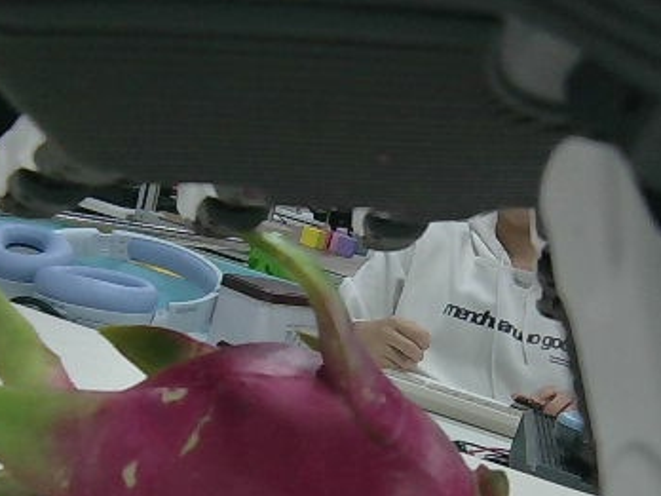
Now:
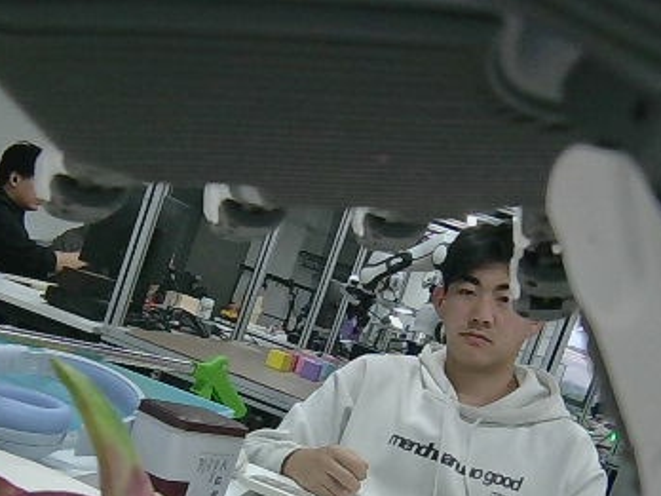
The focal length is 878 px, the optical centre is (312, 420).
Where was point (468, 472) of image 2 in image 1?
[525, 338]
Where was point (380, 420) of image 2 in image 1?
[434, 290]
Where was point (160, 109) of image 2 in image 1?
on the gripper
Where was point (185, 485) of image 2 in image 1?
hidden
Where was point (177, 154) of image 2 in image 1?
on the gripper
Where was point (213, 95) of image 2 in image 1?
on the gripper
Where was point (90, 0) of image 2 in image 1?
on the gripper
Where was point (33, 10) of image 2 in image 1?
on the gripper
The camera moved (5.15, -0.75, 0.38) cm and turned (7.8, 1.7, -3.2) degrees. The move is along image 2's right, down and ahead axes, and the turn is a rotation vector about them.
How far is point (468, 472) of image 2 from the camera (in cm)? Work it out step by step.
Same point in image 1: (525, 338)
Lens distortion: small
Without the rotation = (525, 338) rotated by (-7.8, -1.7, 3.2) degrees = (498, 469)
Disparity in x = 498 - 468 = 30 px
Pixels from centre = 498 - 312 = 186 px
Depth = (focal length · move right - pixels from centre · move ahead) / disparity = (878 · 5.15 - 186 · 0.38) / 30 = (4521.7 - 70.68) / 30 = 4451.02 / 30 = 148.4 cm
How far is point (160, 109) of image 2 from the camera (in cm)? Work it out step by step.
Same point in image 1: it moves with the camera, so can't triangulate
Depth by eye ≈ 10.3 cm
